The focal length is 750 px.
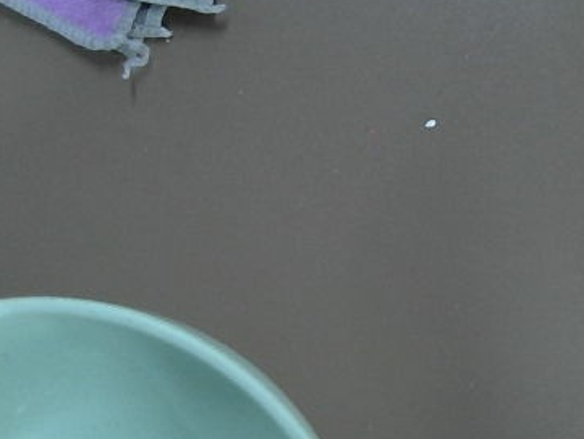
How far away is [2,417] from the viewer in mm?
193

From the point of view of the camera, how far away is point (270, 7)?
0.262m

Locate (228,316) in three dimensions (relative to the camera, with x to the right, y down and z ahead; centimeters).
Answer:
(-2.3, 3.5, 26.8)

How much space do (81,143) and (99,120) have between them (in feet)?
0.035

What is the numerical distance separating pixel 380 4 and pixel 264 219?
0.084m

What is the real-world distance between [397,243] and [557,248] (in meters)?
0.052

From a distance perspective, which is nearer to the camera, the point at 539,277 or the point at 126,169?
the point at 539,277

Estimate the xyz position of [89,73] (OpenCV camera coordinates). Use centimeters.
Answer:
(-7.4, -5.3, 27.6)

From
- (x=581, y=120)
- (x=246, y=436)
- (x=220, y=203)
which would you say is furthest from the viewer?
(x=220, y=203)

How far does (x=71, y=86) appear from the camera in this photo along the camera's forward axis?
0.278 metres

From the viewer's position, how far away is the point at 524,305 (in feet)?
0.811

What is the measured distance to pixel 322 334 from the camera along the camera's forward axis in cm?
26.1

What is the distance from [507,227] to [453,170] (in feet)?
0.085

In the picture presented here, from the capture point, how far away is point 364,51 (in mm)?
256

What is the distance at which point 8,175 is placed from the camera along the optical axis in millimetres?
283

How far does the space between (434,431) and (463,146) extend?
97 mm

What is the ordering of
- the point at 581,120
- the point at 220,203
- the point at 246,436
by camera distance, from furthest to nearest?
1. the point at 220,203
2. the point at 581,120
3. the point at 246,436

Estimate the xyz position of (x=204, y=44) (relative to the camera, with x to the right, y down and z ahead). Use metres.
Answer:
(-0.031, -0.062, 0.267)

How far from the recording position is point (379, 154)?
256 mm

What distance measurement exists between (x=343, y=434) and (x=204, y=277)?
0.242 ft

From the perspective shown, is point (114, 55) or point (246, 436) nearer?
point (246, 436)

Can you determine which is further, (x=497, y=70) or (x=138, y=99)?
(x=138, y=99)

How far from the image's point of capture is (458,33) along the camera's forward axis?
0.818 feet
